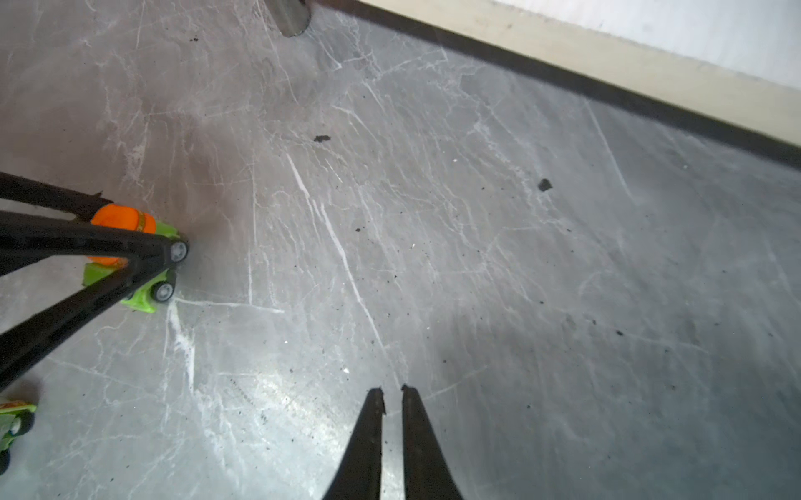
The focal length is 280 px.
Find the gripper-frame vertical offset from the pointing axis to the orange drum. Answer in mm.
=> According to the wrist camera, the orange drum sits relative to the claw's center line at 35 mm up.
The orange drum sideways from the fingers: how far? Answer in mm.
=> In the left-right direction, the orange drum is displaced from the claw by 137 mm to the left.
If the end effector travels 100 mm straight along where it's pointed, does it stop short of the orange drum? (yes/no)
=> No
